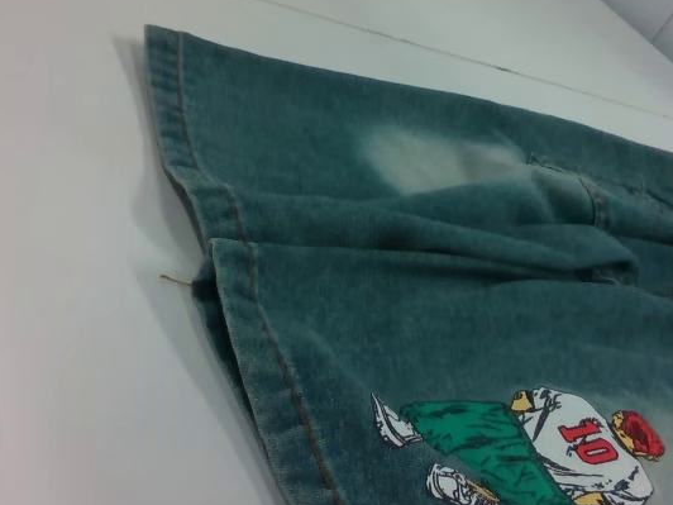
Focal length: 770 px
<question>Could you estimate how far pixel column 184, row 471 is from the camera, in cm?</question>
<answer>21.5 cm</answer>
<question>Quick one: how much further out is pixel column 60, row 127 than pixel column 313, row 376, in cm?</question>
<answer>5.9 cm</answer>
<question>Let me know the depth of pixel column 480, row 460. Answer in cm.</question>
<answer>26.9 cm</answer>
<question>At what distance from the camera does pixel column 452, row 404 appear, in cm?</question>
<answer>28.5 cm</answer>
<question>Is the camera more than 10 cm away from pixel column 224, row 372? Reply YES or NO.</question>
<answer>YES</answer>
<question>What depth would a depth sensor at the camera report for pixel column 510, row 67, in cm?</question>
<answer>67.8 cm</answer>
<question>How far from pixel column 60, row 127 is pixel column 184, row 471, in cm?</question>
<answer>16.2 cm</answer>
